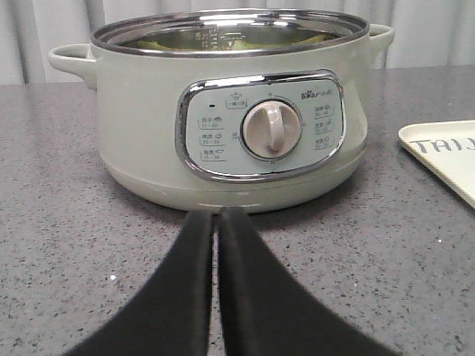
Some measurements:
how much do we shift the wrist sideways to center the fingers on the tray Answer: Right by 25.4 centimetres.
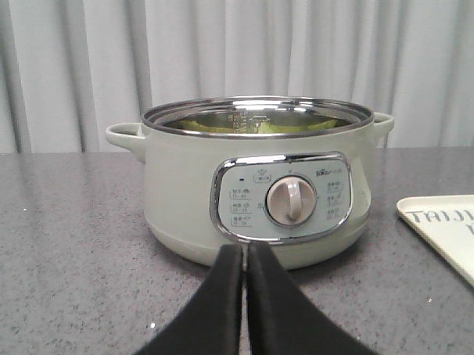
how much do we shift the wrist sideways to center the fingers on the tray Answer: Right by 25.2 centimetres.
